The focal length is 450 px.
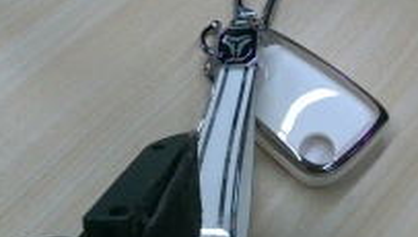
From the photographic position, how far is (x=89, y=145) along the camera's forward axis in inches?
7.09

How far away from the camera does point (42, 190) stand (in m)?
0.17

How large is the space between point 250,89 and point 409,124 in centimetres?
6.6

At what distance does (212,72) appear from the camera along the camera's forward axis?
17.0 centimetres

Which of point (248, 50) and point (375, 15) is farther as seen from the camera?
point (375, 15)

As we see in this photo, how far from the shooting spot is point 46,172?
0.580ft

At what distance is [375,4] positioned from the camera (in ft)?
0.64

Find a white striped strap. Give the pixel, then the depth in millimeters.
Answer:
(229, 162), 135 millimeters

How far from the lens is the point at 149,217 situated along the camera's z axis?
0.07m

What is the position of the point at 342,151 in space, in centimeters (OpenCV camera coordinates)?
(4.7, 1.1, 15.0)

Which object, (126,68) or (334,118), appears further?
(126,68)

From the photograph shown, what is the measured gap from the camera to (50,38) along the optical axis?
0.21m

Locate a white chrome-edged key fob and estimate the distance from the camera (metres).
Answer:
[312, 120], 0.155 metres

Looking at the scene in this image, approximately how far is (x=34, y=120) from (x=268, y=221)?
0.328 feet

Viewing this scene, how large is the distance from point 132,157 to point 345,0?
116mm

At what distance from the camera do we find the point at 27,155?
18.2 centimetres

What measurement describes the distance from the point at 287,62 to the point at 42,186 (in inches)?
3.94

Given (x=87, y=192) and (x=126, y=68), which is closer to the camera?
(x=87, y=192)

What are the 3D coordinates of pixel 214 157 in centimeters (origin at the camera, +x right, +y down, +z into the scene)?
(0.2, 1.2, 13.7)
